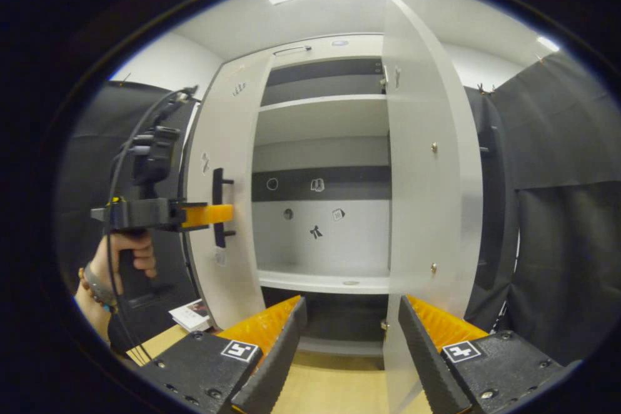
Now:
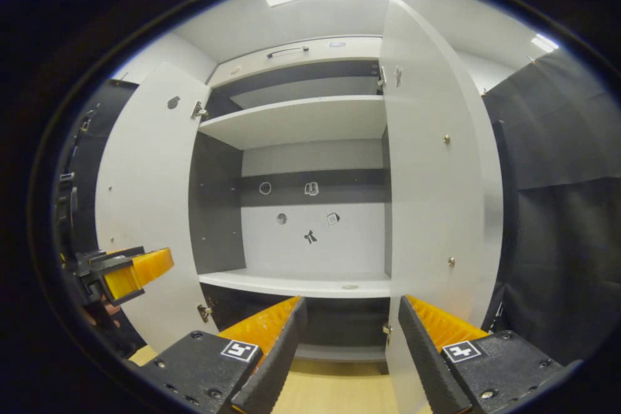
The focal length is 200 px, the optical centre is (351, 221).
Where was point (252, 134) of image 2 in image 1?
[259, 132]
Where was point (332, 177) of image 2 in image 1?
[337, 174]
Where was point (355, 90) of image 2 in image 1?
[359, 89]
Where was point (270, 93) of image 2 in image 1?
[276, 91]
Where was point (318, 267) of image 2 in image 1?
[321, 262]
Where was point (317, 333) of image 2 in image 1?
[318, 326]
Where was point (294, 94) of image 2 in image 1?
[300, 92]
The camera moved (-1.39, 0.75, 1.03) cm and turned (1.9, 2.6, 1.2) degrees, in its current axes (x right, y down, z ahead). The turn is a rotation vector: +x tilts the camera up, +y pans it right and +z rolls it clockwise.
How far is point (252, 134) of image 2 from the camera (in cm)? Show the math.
Match in image 1: (259, 132)
Lens distortion: too large to triangulate
Depth by eye ≈ 42.2 cm
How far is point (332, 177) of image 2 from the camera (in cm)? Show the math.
Match in image 1: (337, 174)
Lens distortion: too large to triangulate
Depth by eye ≈ 52.1 cm
